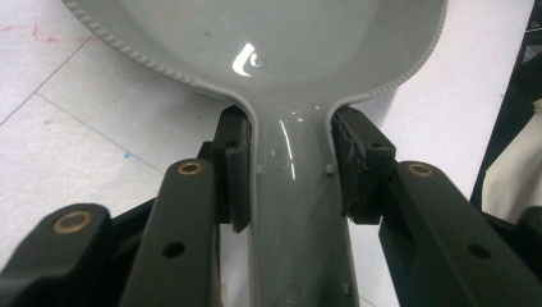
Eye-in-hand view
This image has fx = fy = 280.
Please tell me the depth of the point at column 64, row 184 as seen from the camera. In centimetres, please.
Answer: About 10.6cm.
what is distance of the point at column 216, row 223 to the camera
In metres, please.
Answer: The camera is 0.064m from the point at column 216, row 223.
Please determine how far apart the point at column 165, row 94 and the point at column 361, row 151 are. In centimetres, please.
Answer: That's roughly 8.8cm.
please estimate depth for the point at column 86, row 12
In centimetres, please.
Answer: 8.5cm or so.
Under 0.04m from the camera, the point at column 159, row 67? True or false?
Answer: False.
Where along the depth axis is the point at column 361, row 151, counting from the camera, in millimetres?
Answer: Depth: 80mm.
